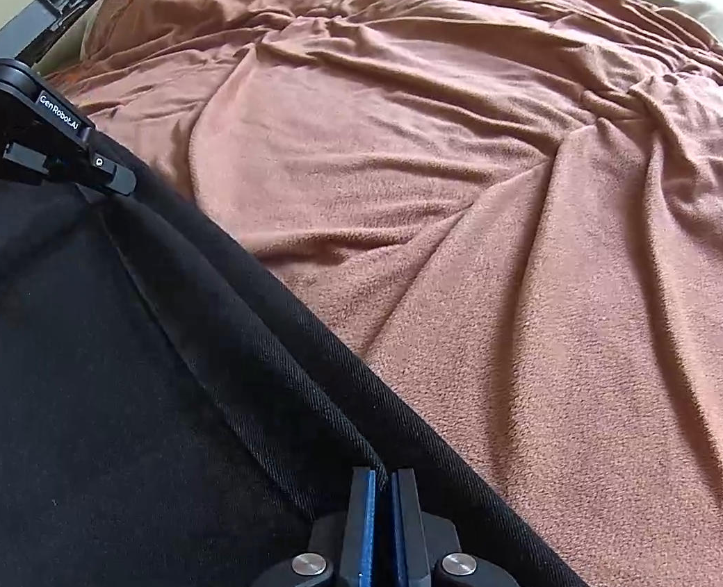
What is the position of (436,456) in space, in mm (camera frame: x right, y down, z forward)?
(19, 40, 104)

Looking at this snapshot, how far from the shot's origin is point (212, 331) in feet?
0.475

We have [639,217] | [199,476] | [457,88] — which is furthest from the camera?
[457,88]

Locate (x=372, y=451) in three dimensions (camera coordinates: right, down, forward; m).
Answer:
(0.003, 0.041, 0.110)

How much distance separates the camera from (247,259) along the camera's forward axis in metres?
0.157

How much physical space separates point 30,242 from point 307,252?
0.170 m

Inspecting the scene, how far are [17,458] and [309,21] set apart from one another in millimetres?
417

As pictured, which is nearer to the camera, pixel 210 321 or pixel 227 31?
pixel 210 321

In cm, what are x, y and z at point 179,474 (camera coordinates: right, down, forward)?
(-5.7, 5.3, 12.1)

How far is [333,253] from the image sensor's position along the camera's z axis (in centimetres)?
18.3

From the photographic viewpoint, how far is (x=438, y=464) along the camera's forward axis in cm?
10.3

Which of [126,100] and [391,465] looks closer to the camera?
[391,465]

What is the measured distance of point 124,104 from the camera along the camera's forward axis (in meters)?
0.323

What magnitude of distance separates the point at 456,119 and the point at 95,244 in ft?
0.684

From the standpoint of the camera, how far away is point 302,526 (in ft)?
0.346

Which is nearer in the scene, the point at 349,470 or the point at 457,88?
the point at 349,470

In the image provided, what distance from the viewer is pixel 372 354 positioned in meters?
0.147

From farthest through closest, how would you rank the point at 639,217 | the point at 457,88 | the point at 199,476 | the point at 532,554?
the point at 457,88 → the point at 639,217 → the point at 199,476 → the point at 532,554

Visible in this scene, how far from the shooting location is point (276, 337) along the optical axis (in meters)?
0.136

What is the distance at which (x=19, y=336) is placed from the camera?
0.542 ft

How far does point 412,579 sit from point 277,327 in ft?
0.294

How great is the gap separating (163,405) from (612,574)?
15.2cm
